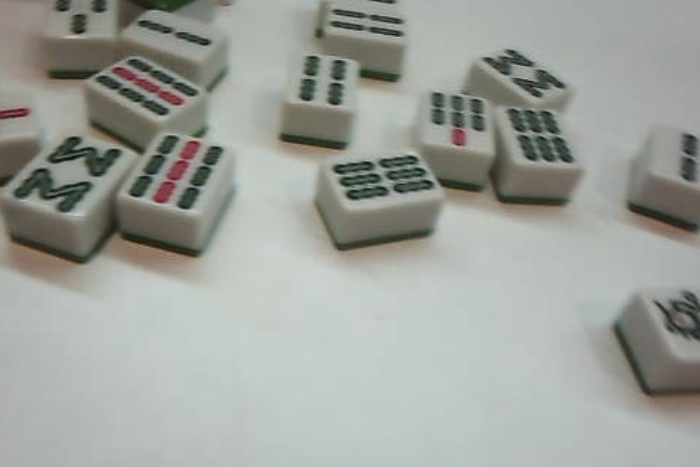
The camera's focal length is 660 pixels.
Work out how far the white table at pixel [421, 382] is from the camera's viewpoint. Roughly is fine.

9 inches

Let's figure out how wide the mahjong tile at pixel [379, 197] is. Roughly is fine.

2 inches

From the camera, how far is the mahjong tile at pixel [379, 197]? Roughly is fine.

10 inches

